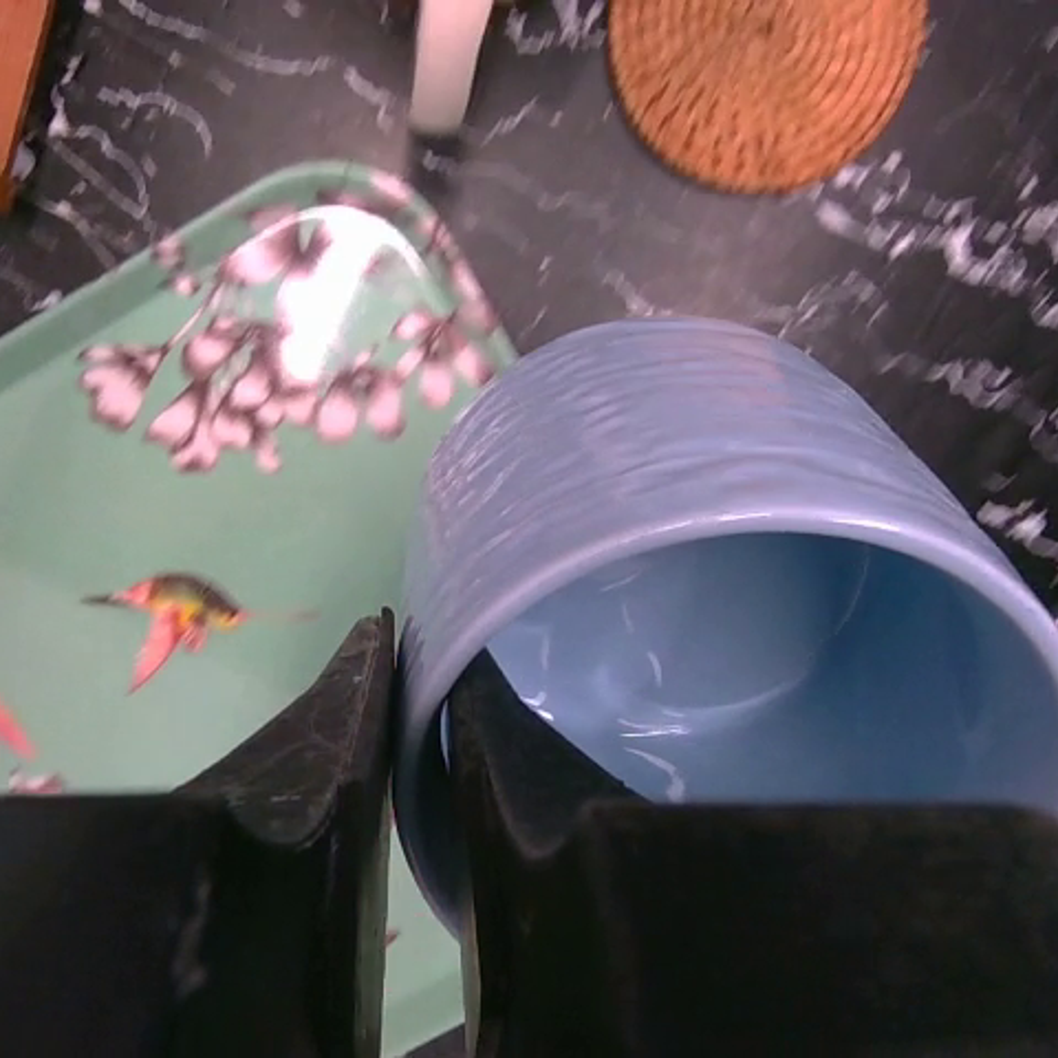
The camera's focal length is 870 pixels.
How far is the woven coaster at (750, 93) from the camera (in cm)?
30.0
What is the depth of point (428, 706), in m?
0.112
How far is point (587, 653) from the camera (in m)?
0.177
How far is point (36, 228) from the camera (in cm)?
29.2
